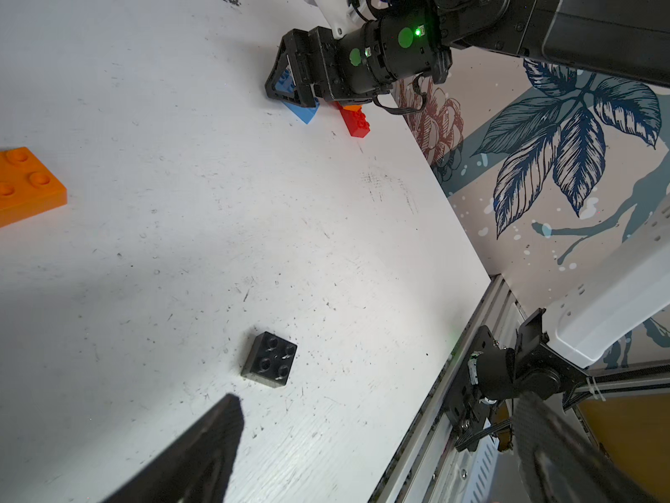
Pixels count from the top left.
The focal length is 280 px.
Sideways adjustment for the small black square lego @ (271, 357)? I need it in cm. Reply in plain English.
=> 8.6 cm to the left or so.
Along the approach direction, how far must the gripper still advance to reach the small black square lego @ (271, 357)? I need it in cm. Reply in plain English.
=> 10.3 cm forward.
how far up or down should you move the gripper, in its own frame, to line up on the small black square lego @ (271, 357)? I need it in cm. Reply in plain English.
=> Shift 9.1 cm down.
